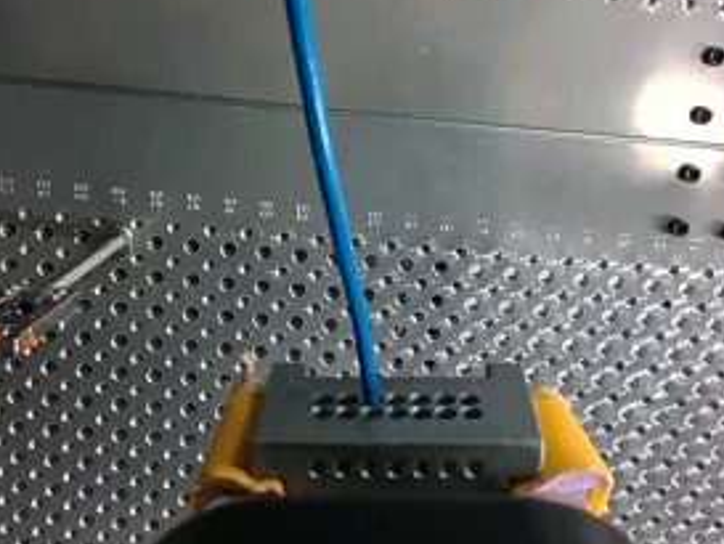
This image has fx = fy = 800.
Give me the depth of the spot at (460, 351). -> Roughly 46.2 centimeters
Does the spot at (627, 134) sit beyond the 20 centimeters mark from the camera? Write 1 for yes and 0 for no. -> 1
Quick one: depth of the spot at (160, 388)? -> Roughly 47.1 centimeters
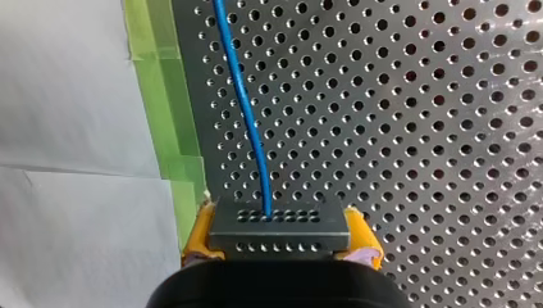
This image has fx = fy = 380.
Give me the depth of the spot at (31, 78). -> Roughly 40.9 centimeters
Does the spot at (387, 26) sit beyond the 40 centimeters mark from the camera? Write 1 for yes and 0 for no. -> 0
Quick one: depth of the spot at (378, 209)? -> Roughly 34.3 centimeters
